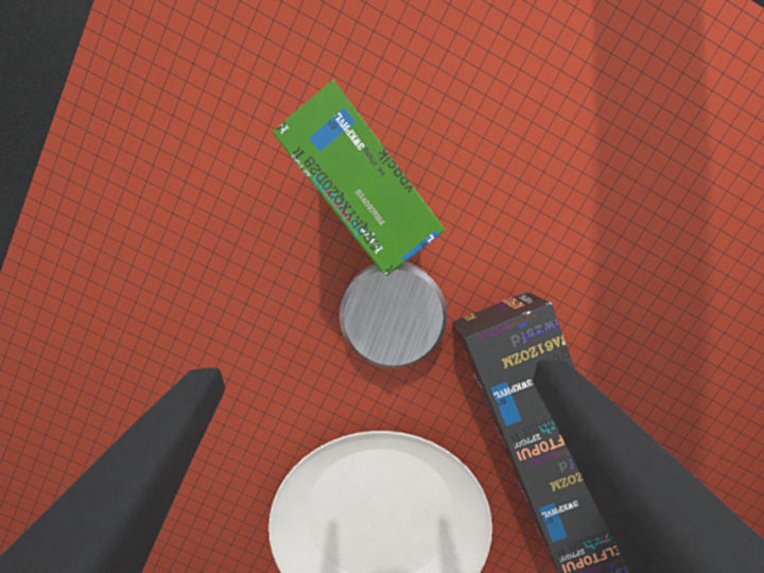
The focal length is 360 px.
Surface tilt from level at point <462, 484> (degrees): 29
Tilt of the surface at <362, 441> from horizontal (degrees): 28
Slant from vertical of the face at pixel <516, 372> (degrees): 90
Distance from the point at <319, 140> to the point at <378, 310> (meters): 0.144
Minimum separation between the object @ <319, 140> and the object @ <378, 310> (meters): 0.004
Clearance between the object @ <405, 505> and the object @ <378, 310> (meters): 0.060
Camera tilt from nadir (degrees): 10
